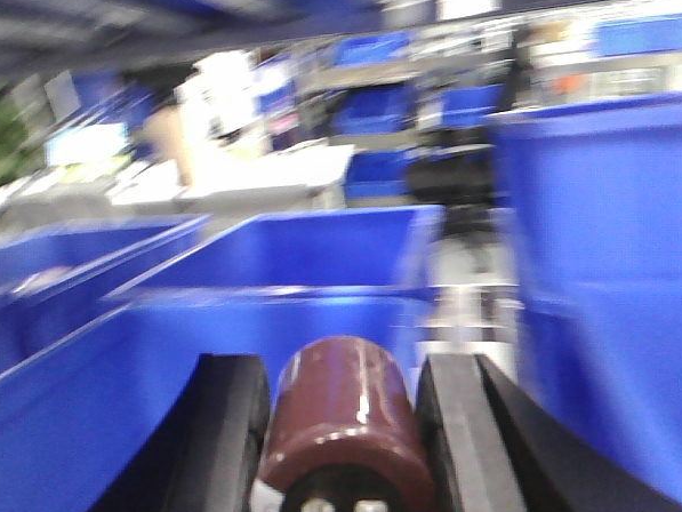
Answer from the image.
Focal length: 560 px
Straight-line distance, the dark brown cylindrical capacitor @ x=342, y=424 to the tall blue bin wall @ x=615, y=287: 45.7 cm.
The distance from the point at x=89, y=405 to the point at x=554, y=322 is 44.5 cm.
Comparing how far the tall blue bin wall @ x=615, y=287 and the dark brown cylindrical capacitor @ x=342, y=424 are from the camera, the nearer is the dark brown cylindrical capacitor.
